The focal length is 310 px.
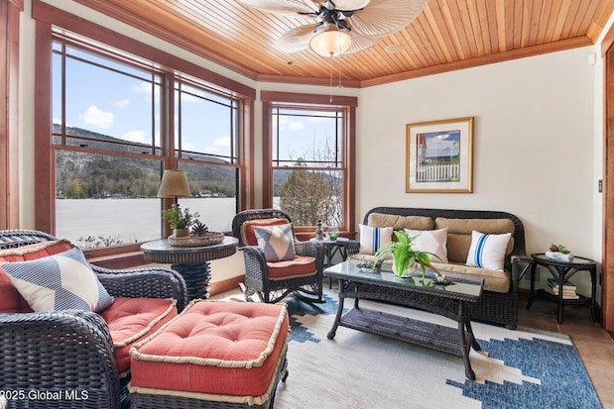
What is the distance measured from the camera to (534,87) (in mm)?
3476

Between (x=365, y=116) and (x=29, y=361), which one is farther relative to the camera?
(x=365, y=116)

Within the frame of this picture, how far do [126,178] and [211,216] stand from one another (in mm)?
1074

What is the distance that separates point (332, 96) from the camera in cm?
444

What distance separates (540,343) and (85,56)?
4449mm

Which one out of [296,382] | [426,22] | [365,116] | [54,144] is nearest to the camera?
[296,382]

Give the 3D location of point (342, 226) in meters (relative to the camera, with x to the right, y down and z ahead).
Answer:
(0.52, 0.32, 4.61)

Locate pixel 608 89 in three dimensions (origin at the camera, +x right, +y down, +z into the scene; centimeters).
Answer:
(263, -100, 274)

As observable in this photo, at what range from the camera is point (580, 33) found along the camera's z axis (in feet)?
10.2

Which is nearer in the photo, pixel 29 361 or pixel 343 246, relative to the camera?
pixel 29 361

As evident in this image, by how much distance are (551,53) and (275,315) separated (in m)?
3.93

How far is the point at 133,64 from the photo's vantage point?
3.02 meters

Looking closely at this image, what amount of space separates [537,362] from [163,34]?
423 cm

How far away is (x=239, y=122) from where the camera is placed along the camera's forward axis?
4.20 m

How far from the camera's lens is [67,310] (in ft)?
4.63

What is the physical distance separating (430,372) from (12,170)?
124 inches

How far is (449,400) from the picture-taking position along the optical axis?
70.7 inches

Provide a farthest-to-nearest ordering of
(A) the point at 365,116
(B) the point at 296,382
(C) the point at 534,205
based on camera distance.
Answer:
(A) the point at 365,116
(C) the point at 534,205
(B) the point at 296,382

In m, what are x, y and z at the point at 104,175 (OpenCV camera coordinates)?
(-1.84, -0.26, 2.82)

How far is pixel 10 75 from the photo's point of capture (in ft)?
6.92

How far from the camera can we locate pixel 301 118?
4472mm

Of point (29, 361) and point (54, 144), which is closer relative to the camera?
point (29, 361)

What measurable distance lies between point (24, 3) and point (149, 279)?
219 centimetres
